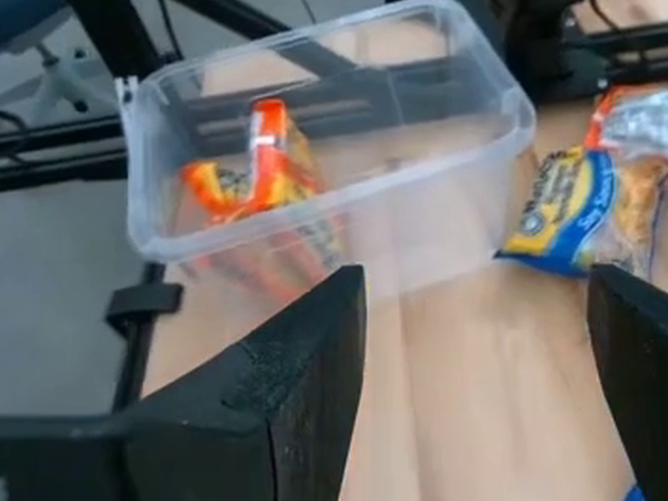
What's the actual width across the blue-and-yellow noodle packet?
A) 14.3 cm B) 21.8 cm C) 9.4 cm D) 6.2 cm
C
